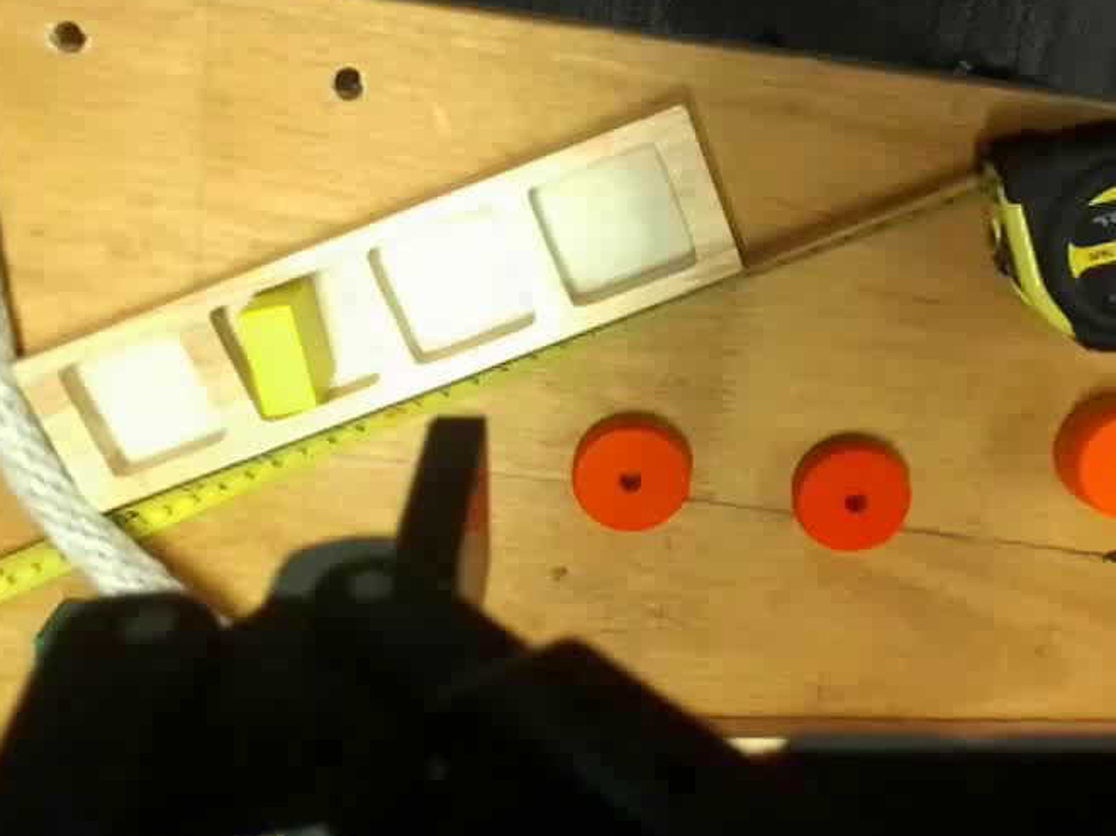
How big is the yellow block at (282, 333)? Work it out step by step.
Real span ≈ 3.6 cm
Opposite edges: (270, 291), (304, 412)
Apparent span = √((304 − 270)² + (412 − 291)²) = 126 px
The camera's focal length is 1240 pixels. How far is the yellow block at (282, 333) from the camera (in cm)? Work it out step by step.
Depth = focal length × real span / apparent span = 1240 × 3.6 / 126 = 35.4 cm
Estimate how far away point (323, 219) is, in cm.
37.0
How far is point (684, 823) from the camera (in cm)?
7.9
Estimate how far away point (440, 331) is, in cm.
37.6
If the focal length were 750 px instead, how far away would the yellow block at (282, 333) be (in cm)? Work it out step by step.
Depth = focal length × real span / apparent span = 750 × 3.6 / 126 = 21.4 cm
